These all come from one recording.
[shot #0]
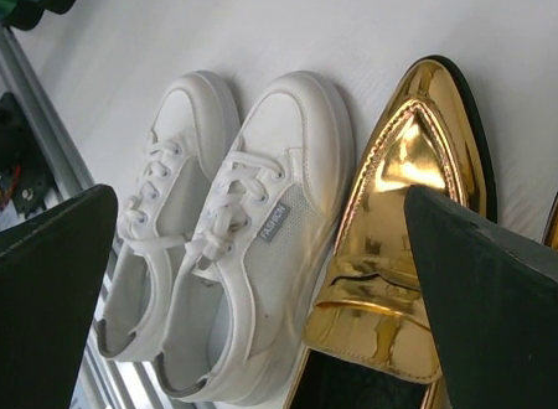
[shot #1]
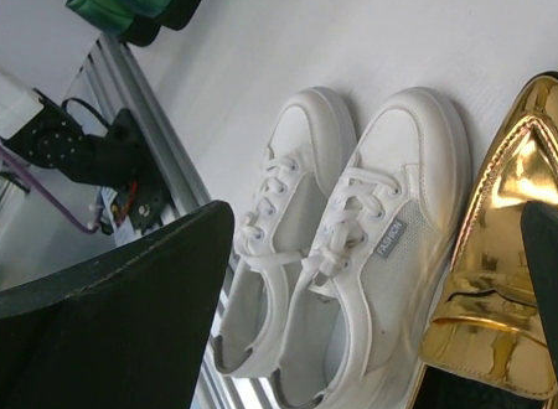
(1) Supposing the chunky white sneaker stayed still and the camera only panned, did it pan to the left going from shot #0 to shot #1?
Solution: yes
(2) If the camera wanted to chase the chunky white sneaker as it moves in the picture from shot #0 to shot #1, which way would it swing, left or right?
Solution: right
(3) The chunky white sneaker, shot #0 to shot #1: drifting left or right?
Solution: right
